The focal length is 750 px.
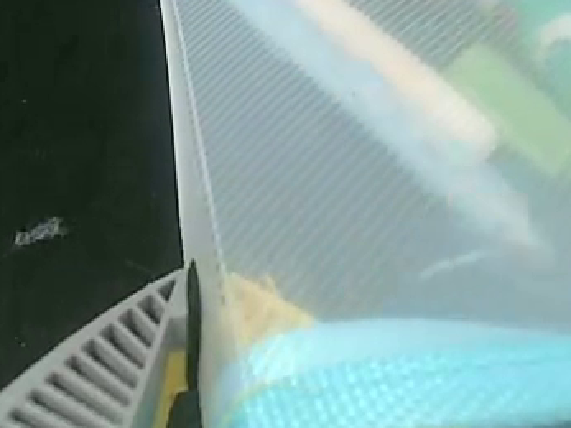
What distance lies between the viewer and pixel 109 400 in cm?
10.0

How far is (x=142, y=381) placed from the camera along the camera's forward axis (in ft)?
0.344

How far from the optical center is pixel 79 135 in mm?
249

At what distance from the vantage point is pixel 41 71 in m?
0.246

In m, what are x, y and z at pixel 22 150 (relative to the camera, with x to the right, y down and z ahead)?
(-0.088, -0.021, 0.249)

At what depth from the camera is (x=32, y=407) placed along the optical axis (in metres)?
0.096

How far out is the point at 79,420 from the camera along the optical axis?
97 millimetres

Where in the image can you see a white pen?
(390, 61)

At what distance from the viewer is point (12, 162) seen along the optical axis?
0.250 m

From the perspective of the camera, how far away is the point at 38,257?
0.254 metres

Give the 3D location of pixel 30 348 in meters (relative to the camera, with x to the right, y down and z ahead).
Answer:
(-0.087, 0.046, 0.258)
